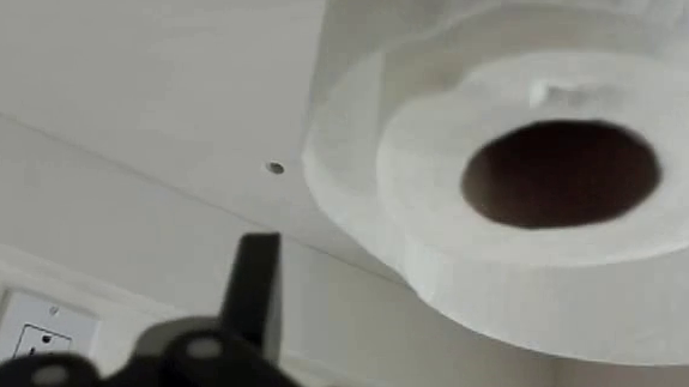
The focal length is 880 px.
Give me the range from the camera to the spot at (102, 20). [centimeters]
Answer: 55.8 cm
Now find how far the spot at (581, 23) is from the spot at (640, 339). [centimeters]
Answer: 12.1 cm
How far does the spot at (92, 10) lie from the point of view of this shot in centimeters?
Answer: 55.1 cm
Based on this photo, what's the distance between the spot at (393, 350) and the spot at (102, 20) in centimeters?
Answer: 38.0 cm
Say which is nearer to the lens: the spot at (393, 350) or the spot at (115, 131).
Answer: the spot at (115, 131)
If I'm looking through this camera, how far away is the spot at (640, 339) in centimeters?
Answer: 24.9 cm
